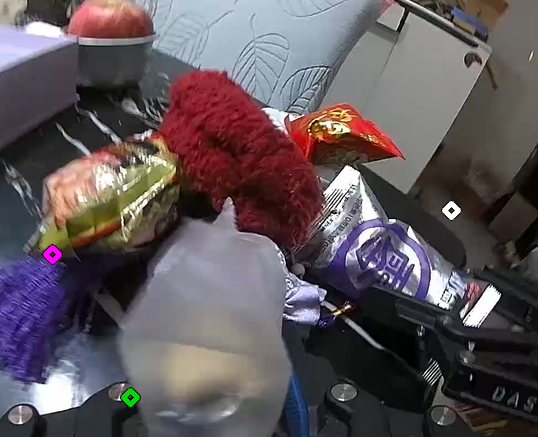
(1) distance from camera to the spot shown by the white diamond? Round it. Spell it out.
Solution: two hundred nine centimetres
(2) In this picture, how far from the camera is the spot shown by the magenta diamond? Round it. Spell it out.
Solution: ten centimetres
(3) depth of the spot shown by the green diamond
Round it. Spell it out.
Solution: seven centimetres
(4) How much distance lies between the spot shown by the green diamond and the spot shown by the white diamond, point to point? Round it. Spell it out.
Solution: two hundred forty centimetres
